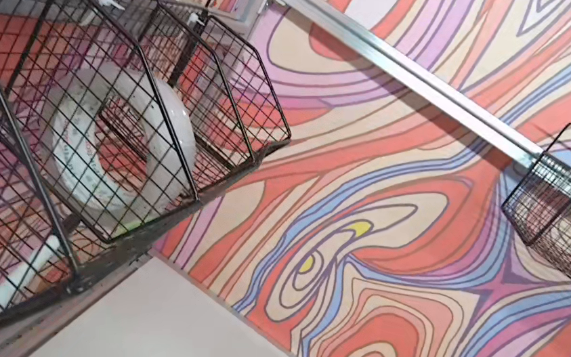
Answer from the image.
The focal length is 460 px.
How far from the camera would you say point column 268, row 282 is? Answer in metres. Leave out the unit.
0.776
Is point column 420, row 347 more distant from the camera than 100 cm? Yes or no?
no
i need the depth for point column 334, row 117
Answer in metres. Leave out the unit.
0.709
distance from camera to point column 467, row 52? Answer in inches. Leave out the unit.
25.9
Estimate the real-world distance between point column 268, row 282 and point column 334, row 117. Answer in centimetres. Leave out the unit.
28.4
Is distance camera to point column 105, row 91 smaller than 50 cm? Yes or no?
yes
